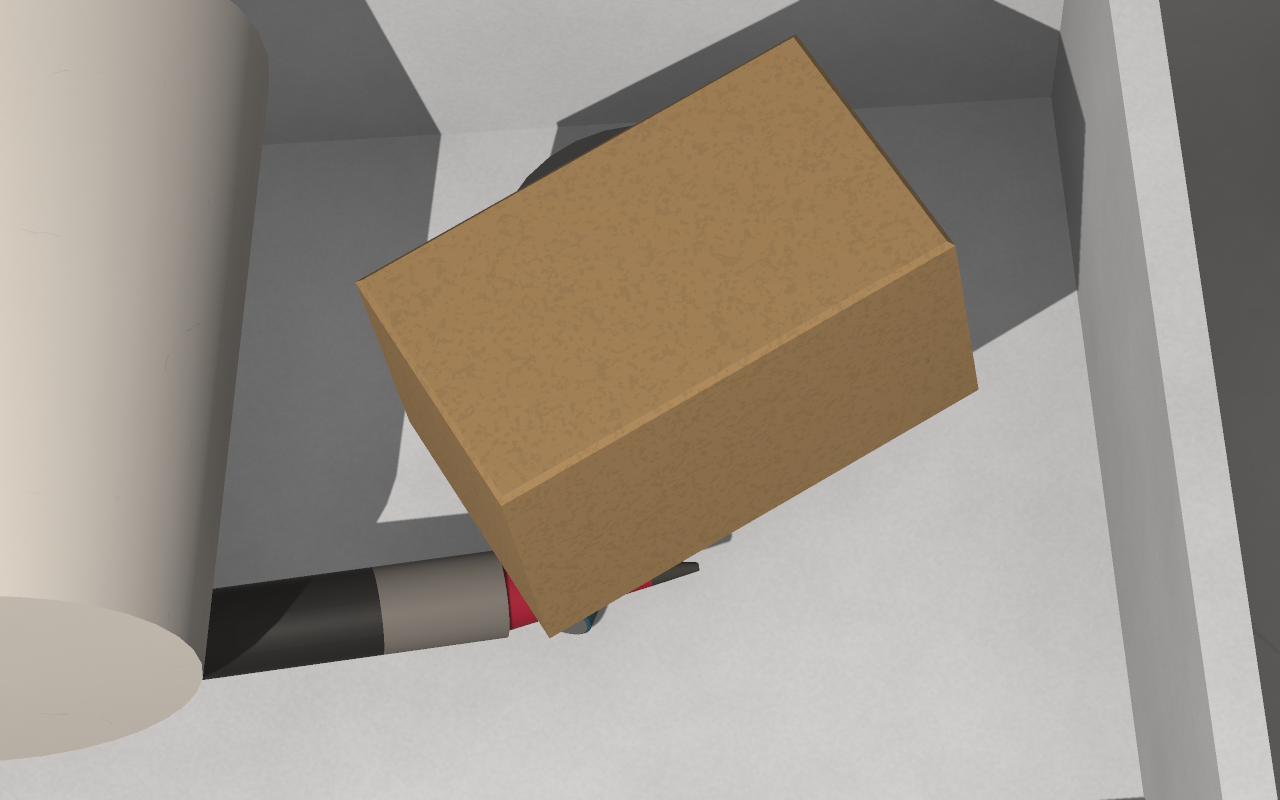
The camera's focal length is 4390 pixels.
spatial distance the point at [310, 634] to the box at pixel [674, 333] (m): 0.081
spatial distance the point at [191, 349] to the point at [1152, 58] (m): 0.147
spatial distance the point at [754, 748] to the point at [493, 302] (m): 0.092
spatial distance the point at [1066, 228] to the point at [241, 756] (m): 0.159
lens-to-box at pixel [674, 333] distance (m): 0.607
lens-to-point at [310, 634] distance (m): 0.650
